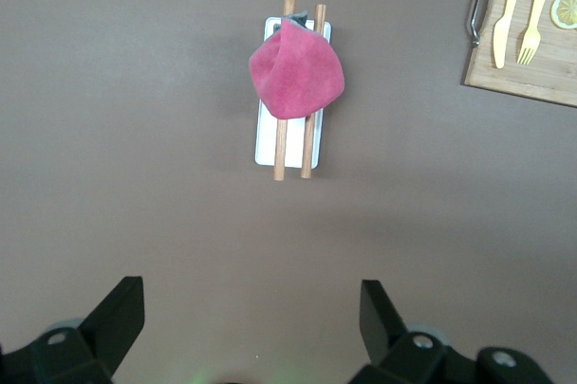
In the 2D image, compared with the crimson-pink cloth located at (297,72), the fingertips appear lower.
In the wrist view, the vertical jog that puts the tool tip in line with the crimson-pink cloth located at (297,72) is 14.6 centimeters up.
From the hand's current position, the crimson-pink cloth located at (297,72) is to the right.
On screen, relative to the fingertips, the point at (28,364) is lower.
